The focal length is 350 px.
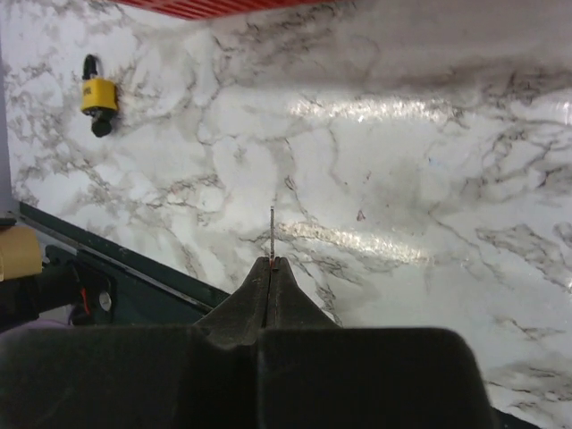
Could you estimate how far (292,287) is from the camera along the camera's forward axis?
0.348ft

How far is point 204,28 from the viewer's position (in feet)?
1.10

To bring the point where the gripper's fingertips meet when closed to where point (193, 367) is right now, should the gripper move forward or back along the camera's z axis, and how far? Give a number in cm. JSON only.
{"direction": "back", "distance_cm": 11.0}

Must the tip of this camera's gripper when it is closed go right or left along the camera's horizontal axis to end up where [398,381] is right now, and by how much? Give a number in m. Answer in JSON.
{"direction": "right", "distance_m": 0.016}

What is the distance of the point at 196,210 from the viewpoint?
373mm

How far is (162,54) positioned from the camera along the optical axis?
37.2cm

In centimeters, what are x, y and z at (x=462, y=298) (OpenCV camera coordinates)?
(11.8, 5.5, 23.5)

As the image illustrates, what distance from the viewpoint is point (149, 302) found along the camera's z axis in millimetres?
445

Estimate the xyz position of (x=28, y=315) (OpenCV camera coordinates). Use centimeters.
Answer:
(-34.2, 13.1, 45.6)

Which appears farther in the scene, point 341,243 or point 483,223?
point 341,243

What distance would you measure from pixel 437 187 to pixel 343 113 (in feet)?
0.29

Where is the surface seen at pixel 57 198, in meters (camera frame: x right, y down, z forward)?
(-0.366, -0.028, 0.551)

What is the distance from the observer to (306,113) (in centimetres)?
28.5

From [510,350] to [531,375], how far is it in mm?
18

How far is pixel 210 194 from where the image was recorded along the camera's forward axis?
357 millimetres

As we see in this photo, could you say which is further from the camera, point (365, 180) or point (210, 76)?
point (210, 76)

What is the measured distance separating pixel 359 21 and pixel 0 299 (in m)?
0.50

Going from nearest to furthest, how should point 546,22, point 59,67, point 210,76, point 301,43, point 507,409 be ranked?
1. point 546,22
2. point 507,409
3. point 301,43
4. point 210,76
5. point 59,67

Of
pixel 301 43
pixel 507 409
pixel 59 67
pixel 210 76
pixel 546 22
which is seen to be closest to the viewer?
pixel 546 22

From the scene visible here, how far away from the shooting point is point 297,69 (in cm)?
28.4

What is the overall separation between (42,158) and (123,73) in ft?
0.87

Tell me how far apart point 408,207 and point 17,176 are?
0.70 m

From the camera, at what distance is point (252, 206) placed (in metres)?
0.33

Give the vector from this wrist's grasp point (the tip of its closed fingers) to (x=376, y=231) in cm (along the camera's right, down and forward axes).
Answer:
(7.2, -0.9, 11.5)

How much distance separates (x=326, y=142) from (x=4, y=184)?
0.70m

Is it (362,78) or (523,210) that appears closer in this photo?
(523,210)

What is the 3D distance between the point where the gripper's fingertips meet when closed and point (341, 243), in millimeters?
141
